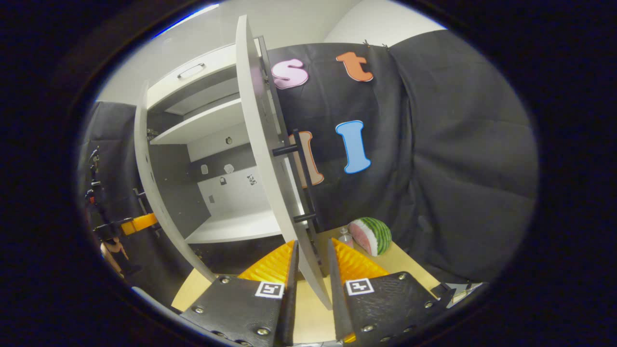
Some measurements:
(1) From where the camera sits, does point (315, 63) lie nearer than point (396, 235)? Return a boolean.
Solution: True
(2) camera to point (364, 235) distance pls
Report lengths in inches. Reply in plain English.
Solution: Point (364, 235) appears at a camera distance of 21.4 inches.
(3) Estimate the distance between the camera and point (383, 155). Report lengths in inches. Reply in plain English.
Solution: Looking through the camera, point (383, 155) is about 23.9 inches away.
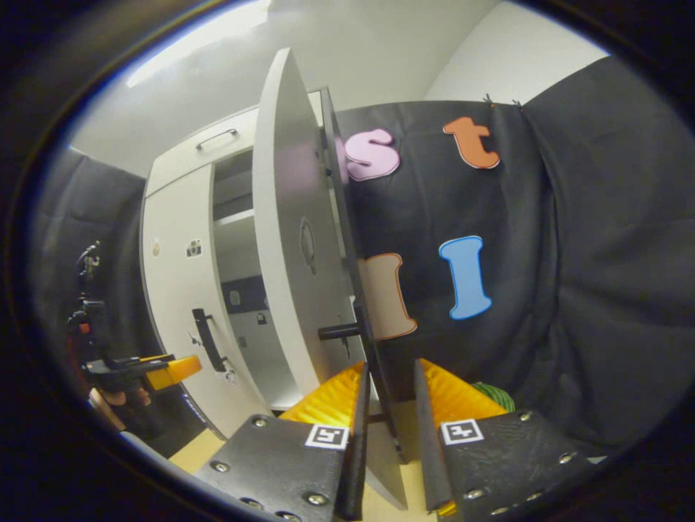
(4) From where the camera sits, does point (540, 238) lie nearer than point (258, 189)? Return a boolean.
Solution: False
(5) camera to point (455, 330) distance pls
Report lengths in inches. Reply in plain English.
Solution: Point (455, 330) appears at a camera distance of 21.0 inches.
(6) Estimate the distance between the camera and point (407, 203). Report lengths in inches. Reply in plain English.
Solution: Looking through the camera, point (407, 203) is about 22.1 inches away.
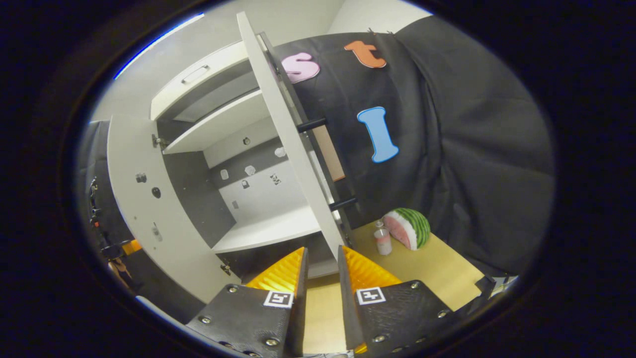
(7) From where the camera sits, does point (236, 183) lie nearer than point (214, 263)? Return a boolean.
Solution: False
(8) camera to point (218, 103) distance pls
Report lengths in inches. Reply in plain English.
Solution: Point (218, 103) appears at a camera distance of 17.2 inches.
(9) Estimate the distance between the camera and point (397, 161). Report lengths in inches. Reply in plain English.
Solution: Looking through the camera, point (397, 161) is about 22.8 inches away.
